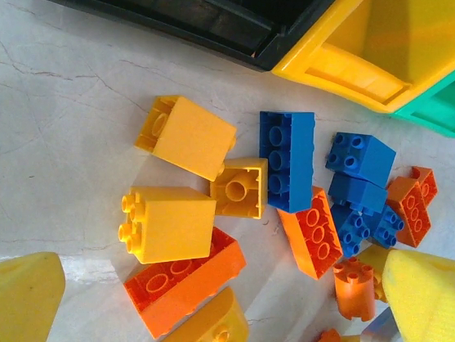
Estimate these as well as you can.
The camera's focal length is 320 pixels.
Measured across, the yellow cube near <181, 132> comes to 3 centimetres.
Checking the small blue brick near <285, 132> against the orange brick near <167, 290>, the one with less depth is the orange brick.
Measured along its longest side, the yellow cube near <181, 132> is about 5 centimetres.
